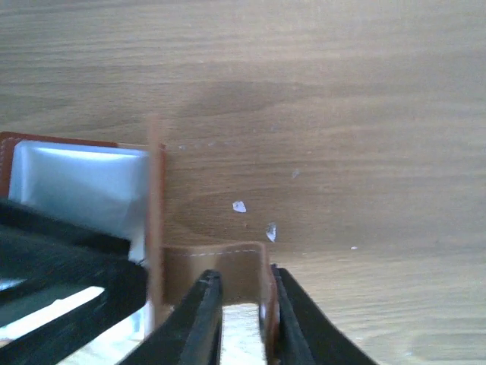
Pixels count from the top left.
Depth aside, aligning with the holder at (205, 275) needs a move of 12 mm to the left and 10 mm up.
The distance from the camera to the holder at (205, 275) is 85 mm.
